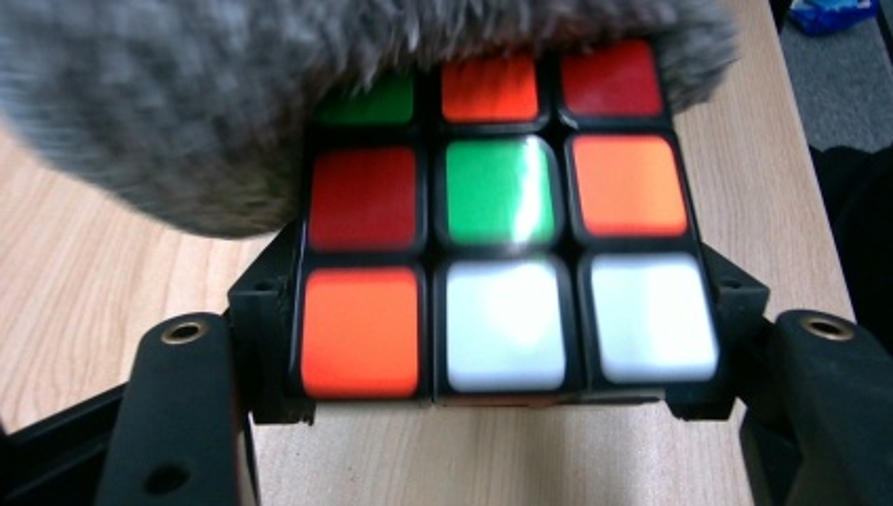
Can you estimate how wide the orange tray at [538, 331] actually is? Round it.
I don't see an orange tray.
